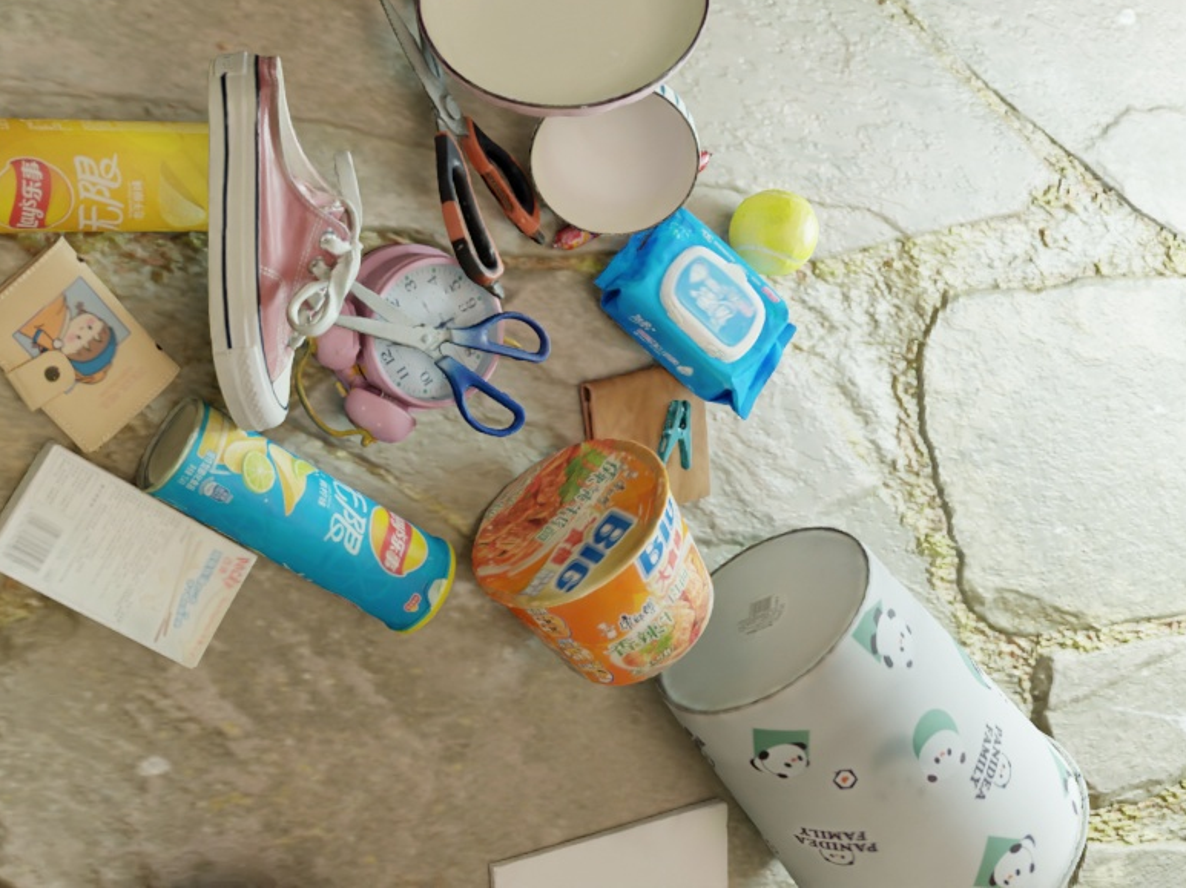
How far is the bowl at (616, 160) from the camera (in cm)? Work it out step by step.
Edge pixels: (536, 188), (699, 143)
Actual size ≈ 11.9 cm
Size in pixels = √((699 − 536)² + (188 − 143)²) = 169 px
Focal length ≈ 1410 px
Distance from the camera = focal length × actual size ÷ size in pixels = 1410 × 11.9 ÷ 169 = 99.3 cm
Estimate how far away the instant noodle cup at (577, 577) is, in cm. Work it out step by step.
Edge pixels: (519, 475), (691, 649)
Actual size ≈ 17.0 cm
Size in pixels = √((691 − 519)² + (649 − 475)²) = 245 px
Distance from the camera = focal length × actual size ÷ size in pixels = 1410 × 17.0 ÷ 245 = 97.8 cm
